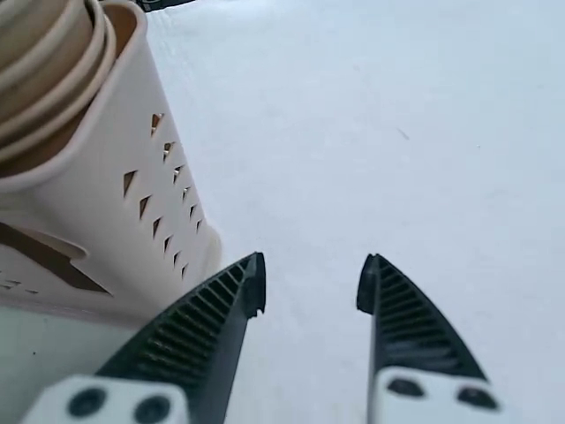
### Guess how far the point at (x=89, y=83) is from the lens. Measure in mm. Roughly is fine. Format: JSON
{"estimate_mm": 108}

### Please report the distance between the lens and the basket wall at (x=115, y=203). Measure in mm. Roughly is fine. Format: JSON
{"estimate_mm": 128}

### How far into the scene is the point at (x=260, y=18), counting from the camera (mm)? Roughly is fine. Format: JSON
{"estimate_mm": 373}

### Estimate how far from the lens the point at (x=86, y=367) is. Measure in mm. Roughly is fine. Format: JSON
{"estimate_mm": 225}

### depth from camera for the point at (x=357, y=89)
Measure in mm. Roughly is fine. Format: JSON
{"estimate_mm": 320}

